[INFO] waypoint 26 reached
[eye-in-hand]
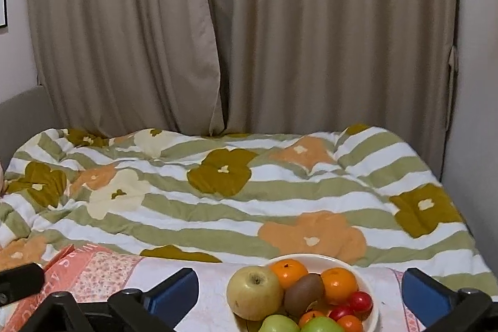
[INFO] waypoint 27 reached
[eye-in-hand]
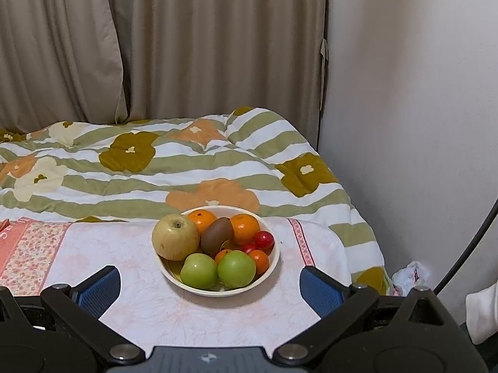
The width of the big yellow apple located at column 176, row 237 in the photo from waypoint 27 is 7 cm.
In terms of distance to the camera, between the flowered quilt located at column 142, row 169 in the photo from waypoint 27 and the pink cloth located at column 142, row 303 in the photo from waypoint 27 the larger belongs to the flowered quilt.
